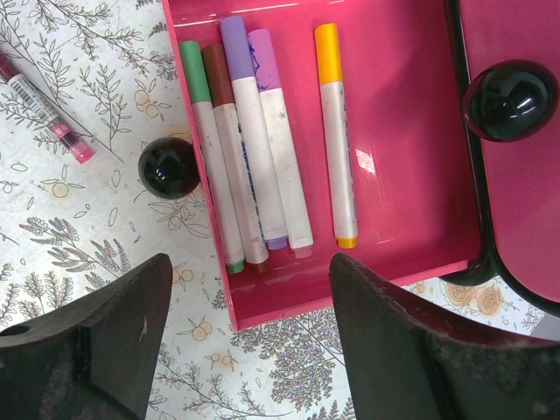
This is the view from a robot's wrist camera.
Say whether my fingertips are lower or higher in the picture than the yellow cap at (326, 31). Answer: lower
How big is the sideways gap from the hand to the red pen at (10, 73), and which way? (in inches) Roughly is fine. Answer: left by 5
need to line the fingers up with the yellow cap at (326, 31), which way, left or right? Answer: right
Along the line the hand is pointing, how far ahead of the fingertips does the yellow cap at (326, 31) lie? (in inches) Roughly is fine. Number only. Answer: 5
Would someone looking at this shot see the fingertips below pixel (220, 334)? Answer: no
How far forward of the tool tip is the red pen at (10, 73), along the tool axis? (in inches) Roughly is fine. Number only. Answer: 4
